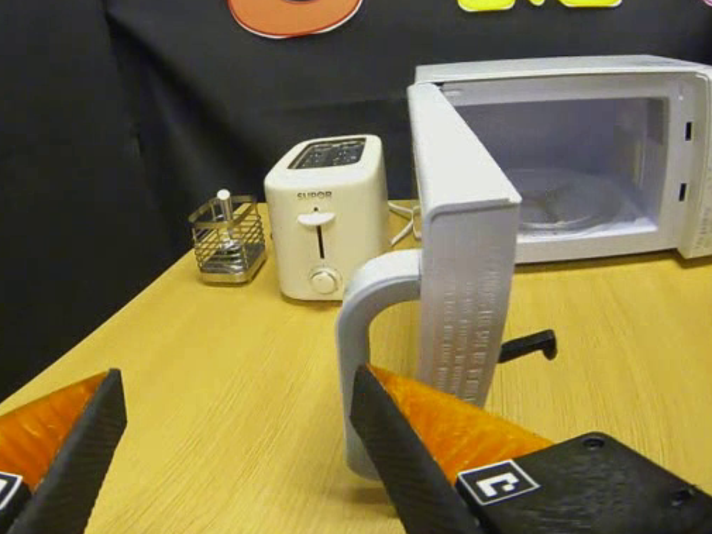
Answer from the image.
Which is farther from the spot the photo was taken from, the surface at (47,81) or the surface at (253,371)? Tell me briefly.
It would be the surface at (47,81).
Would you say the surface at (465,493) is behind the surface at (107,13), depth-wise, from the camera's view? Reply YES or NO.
NO.
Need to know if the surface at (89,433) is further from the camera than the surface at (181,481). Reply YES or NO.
NO.
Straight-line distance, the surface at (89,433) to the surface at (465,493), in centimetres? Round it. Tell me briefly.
Around 10 cm.
